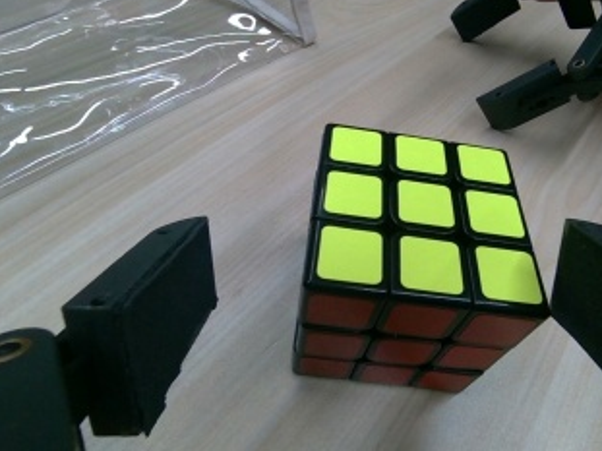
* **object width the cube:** 50 mm.
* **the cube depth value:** 87 mm.
